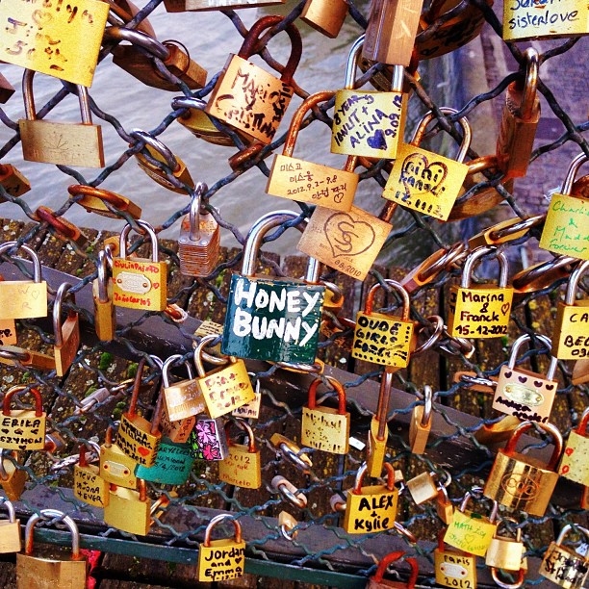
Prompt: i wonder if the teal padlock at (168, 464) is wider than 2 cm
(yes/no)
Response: Yes.

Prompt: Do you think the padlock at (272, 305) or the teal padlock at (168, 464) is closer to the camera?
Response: It's the padlock.

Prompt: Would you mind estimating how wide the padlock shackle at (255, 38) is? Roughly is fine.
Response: 3 cm

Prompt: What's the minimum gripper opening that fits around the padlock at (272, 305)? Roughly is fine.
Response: About 6 cm, judging by the image.

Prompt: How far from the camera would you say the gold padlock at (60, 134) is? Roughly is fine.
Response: I'd estimate 55 cm.

